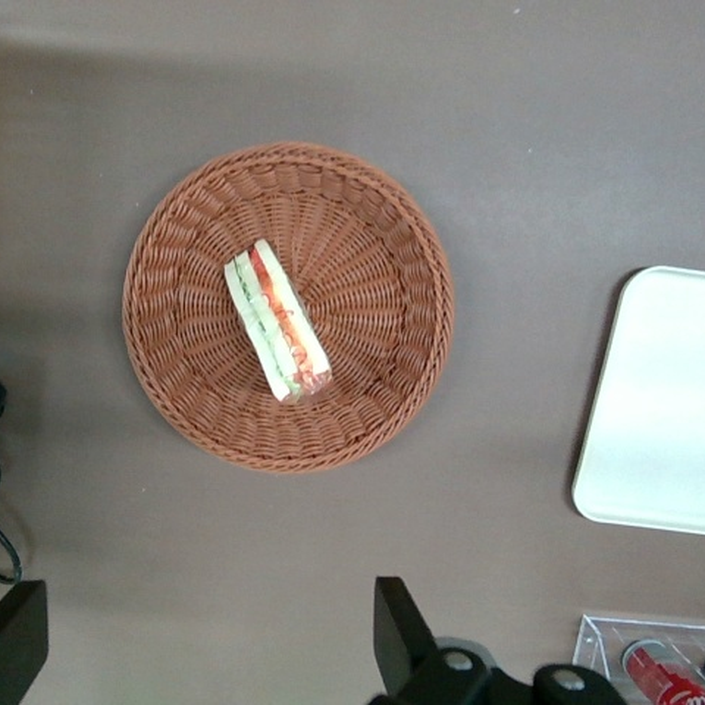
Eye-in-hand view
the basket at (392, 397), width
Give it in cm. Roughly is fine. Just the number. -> 29
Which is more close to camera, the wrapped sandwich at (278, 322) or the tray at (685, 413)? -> wrapped sandwich
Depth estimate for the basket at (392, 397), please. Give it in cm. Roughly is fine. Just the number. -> 54
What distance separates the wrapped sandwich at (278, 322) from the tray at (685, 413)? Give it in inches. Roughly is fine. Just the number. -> 17
